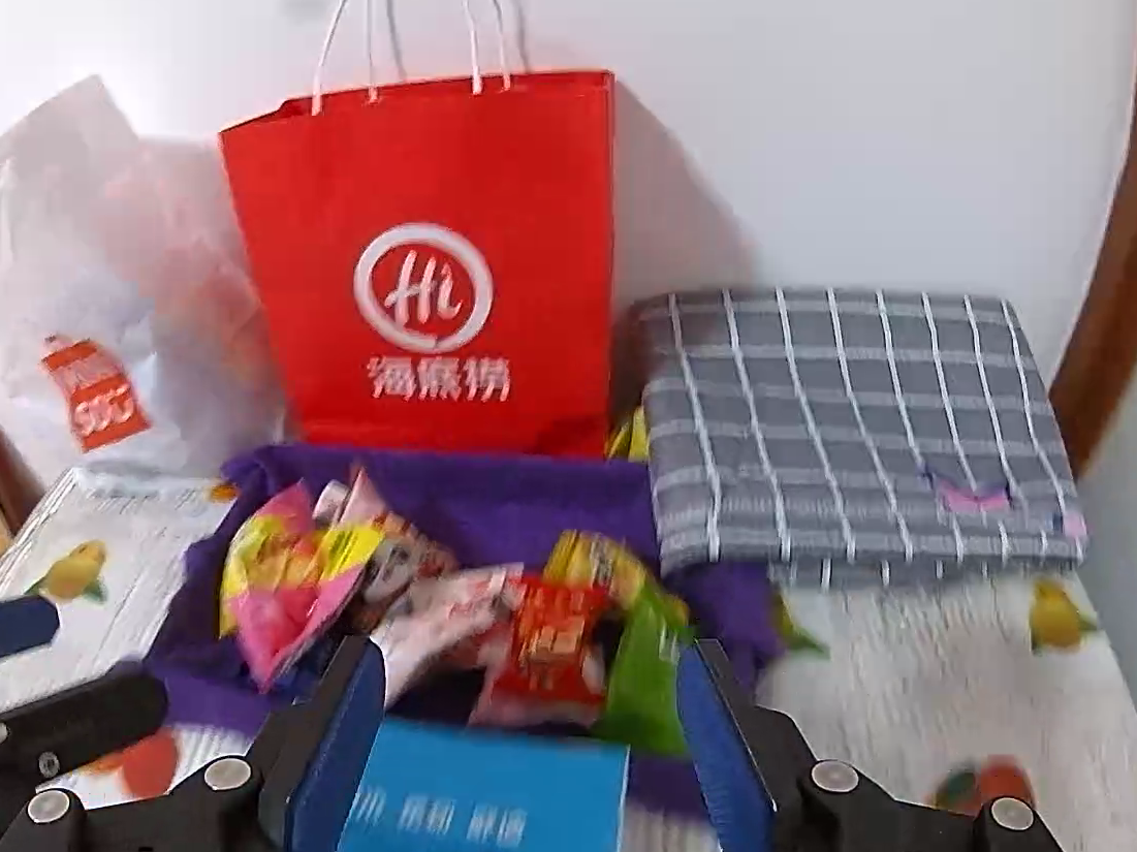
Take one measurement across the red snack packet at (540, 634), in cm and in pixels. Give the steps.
True span ≈ 7.4 cm
Edges: (536, 724), (543, 581)
Span in the image = √((543 − 536)² + (724 − 581)²) = 143 px
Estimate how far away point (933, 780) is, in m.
0.269
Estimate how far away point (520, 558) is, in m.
0.403
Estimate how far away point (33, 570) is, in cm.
40.3
